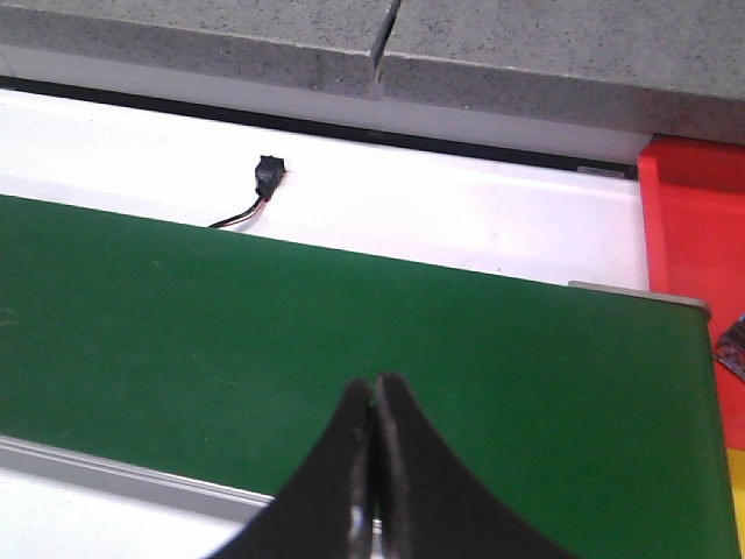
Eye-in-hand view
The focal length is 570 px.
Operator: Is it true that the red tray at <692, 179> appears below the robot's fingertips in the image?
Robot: no
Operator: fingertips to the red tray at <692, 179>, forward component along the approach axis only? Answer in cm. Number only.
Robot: 36.6
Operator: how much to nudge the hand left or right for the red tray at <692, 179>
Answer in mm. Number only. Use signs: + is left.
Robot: -255
